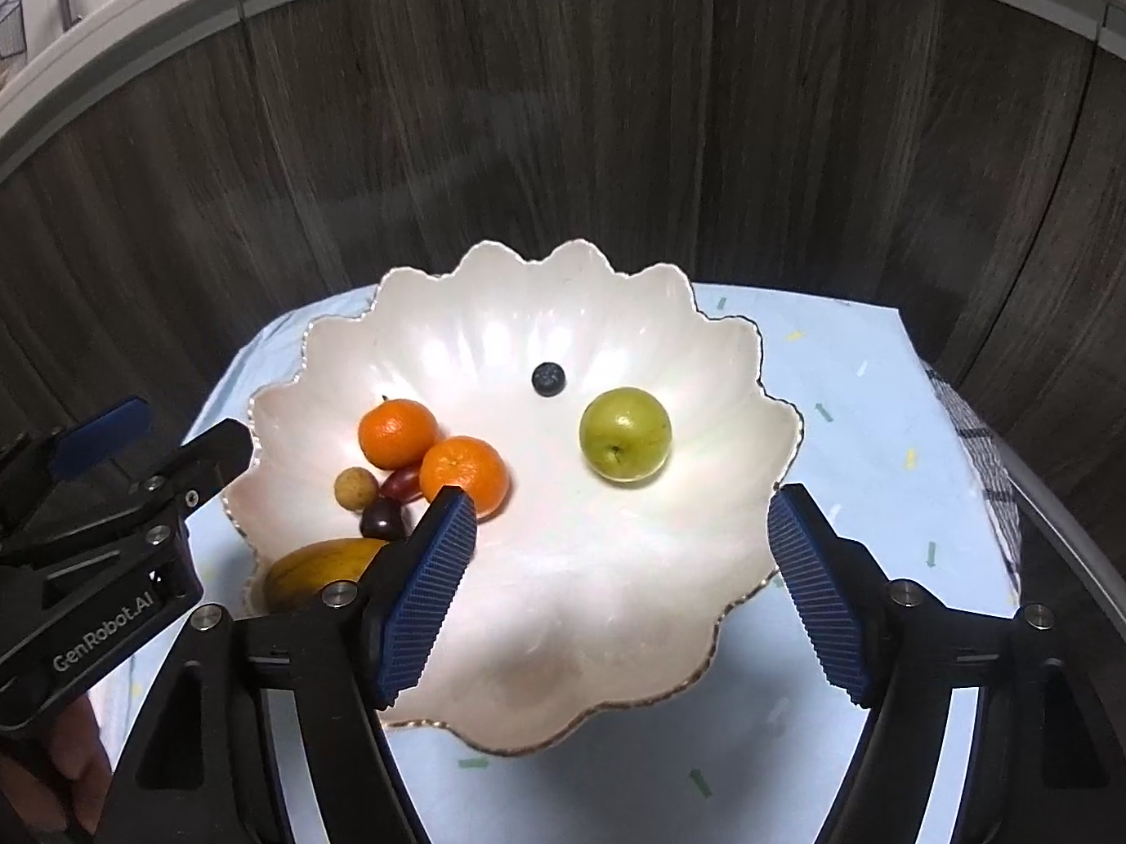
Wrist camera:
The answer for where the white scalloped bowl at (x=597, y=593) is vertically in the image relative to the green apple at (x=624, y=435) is down.
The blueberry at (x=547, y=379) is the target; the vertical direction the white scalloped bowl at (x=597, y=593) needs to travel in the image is up.
